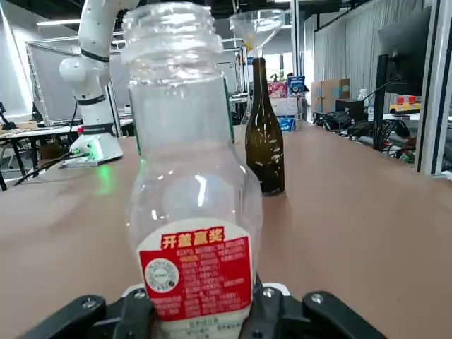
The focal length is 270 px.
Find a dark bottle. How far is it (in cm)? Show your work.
Location: (264, 147)
Edges: (260, 58), (266, 195)
Apparent span = sqrt((266 - 260)^2 + (195 - 58)^2) = 137 px
Real span ≈ 28.9 cm
Distance = focal length * real span / apparent span = 270 * 28.9 / 137 = 57.0 cm
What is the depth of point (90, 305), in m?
0.100
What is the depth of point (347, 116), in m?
1.395
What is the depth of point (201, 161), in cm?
10.6
